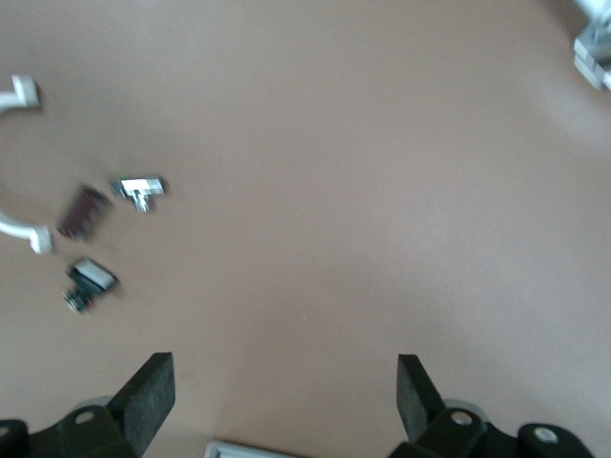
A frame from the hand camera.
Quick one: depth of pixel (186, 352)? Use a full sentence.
Seen from the camera, pixel (186, 352) lies at a depth of 51.7 centimeters.

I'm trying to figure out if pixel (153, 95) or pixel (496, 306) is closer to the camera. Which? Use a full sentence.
For pixel (153, 95) versus pixel (496, 306), closer to the camera is pixel (153, 95).

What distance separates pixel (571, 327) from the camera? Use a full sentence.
Pixel (571, 327) sits 53.6 centimeters from the camera.

